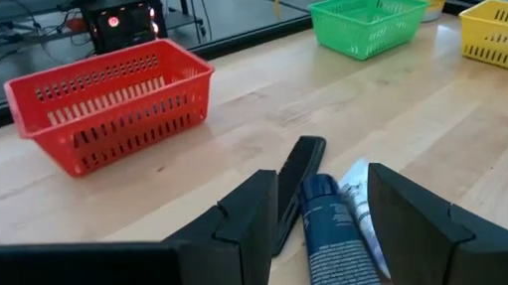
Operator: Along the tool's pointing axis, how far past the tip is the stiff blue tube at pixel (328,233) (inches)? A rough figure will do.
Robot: 2
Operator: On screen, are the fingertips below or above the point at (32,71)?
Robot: Below.
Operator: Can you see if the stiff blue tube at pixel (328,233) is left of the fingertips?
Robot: No.
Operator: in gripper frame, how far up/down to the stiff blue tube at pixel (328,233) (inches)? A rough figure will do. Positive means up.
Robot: -3
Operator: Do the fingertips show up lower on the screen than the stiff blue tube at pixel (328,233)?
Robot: No.
